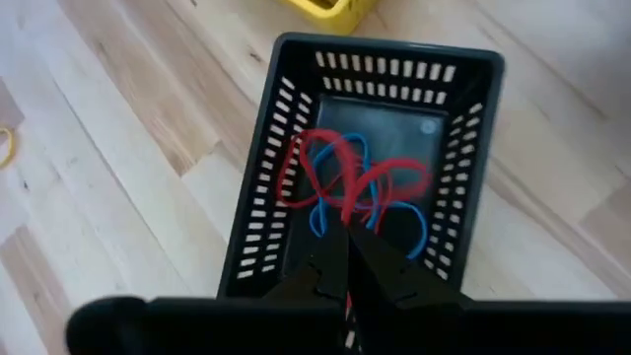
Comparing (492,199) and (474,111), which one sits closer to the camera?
(474,111)

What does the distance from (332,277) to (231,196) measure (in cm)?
17.5

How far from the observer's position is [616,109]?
17.7 cm

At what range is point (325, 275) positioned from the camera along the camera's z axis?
0.07 m

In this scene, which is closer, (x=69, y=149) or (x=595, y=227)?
(x=595, y=227)

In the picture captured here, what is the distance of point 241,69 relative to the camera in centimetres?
23.6

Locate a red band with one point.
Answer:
[335, 177]

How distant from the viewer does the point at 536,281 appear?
179 mm

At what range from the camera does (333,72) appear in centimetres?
18.7

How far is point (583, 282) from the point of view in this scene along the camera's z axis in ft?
0.57

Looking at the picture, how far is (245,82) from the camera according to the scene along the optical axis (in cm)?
23.4

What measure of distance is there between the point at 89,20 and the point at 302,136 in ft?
0.76

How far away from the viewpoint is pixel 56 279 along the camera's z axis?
0.26m

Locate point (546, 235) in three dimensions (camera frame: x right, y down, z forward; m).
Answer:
(0.131, 0.032, 0.180)

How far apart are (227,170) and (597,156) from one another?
228 mm

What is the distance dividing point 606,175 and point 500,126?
0.06 meters

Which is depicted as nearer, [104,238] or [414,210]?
[414,210]

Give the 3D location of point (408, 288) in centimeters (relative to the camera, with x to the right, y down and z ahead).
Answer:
(1.8, 2.1, 6.1)
